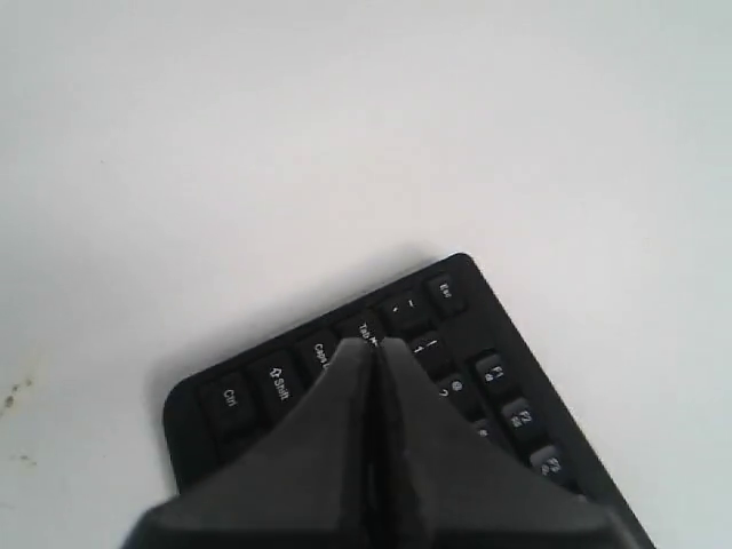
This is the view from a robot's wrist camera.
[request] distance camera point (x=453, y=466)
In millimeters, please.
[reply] 69 mm
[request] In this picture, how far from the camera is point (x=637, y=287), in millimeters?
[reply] 259 mm
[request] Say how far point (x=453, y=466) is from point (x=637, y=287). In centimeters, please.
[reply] 22.1 cm
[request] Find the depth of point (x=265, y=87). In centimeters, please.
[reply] 29.3 cm
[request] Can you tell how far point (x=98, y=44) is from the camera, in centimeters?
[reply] 29.9 cm
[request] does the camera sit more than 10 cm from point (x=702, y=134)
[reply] yes
